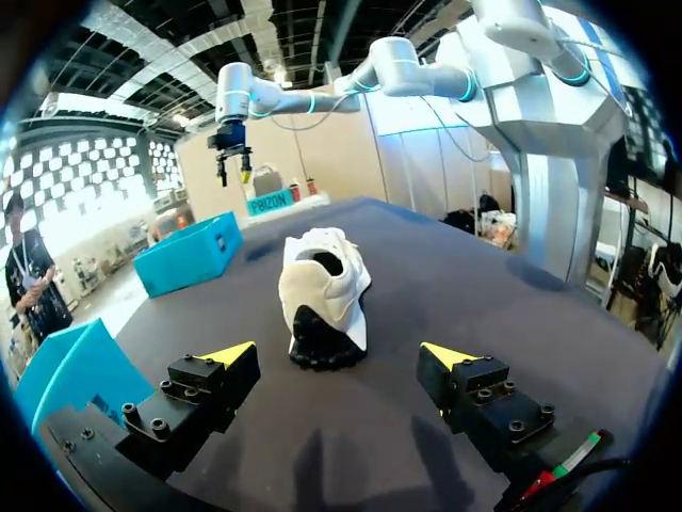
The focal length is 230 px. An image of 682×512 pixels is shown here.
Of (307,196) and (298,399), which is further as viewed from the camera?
(307,196)

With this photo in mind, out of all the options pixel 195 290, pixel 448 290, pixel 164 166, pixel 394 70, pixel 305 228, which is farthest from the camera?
pixel 164 166

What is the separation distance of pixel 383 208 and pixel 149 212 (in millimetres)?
5514

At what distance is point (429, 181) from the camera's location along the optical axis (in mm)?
2420

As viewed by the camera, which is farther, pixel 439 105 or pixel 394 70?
pixel 439 105

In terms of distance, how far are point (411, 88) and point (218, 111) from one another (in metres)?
0.516

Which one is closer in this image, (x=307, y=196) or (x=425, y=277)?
(x=425, y=277)

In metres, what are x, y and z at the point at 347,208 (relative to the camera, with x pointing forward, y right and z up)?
(1.003, 0.038, 0.238)

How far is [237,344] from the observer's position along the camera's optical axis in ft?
0.981

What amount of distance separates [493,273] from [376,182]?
2.172m

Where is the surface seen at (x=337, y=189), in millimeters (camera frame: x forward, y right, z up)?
(2345, -23, 773)

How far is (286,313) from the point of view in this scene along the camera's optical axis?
222 mm

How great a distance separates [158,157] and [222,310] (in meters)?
7.795

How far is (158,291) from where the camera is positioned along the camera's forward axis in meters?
0.533

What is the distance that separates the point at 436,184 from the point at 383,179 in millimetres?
710

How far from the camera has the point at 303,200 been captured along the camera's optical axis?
200.6 centimetres

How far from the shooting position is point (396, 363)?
0.724 ft

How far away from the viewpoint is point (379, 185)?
7.594ft

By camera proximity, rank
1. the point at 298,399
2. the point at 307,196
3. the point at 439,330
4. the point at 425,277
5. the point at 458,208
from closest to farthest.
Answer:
the point at 298,399
the point at 439,330
the point at 425,277
the point at 307,196
the point at 458,208

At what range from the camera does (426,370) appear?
0.319 ft

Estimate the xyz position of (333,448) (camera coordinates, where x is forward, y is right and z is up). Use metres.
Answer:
(0.144, -0.006, -0.161)

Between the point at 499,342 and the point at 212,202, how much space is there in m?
2.952

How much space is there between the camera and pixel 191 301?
46.3cm
